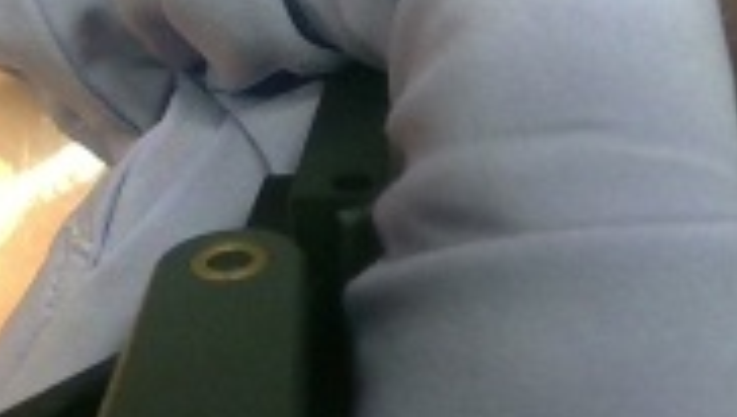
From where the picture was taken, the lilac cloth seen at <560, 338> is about 6.6 cm away.
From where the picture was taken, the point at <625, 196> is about 6.9 cm away.
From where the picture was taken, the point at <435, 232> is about 7.6 cm away.
